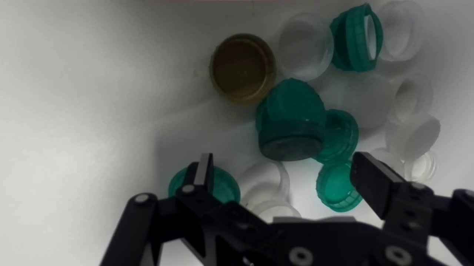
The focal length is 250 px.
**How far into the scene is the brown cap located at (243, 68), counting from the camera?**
Seen from the camera, the brown cap located at (243, 68) lies at a depth of 15.3 centimeters.

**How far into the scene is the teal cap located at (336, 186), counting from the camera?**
Seen from the camera, the teal cap located at (336, 186) lies at a depth of 19.6 centimeters.

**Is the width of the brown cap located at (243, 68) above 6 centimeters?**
No

